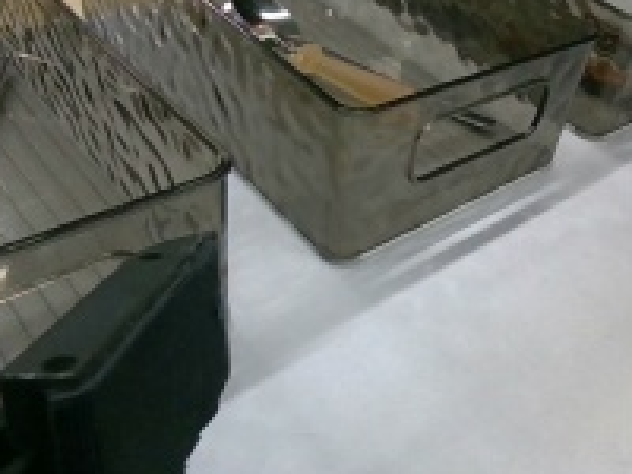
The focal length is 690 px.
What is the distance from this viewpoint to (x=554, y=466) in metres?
0.225

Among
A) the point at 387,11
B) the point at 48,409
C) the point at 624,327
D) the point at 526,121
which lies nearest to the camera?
the point at 48,409

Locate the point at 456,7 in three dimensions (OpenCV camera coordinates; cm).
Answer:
(8.0, -13.0, 37.8)

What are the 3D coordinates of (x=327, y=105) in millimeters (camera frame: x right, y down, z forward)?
(5, -47, 245)

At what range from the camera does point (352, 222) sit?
27.7 cm

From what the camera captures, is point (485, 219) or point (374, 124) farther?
point (485, 219)

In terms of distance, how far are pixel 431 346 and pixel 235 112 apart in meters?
0.134

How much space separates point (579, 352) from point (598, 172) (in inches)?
5.20

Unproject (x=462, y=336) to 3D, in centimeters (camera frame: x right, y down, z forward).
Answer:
(5.8, 3.9, 26.6)

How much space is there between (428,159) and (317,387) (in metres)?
0.148

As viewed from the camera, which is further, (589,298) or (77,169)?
(77,169)

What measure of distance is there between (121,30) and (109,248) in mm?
221

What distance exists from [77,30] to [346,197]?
121 millimetres

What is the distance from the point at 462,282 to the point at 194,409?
213 millimetres

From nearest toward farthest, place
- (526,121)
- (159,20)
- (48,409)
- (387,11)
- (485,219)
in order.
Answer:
(48,409), (485,219), (159,20), (526,121), (387,11)

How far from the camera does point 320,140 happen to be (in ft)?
0.849

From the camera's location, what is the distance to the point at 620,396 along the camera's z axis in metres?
0.246

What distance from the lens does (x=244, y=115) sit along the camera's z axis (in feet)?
0.993

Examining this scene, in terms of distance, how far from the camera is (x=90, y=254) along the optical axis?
200mm

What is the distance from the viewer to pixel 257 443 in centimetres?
23.0

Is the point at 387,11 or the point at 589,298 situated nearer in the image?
the point at 589,298

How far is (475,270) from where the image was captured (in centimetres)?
29.4

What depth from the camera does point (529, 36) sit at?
339 mm
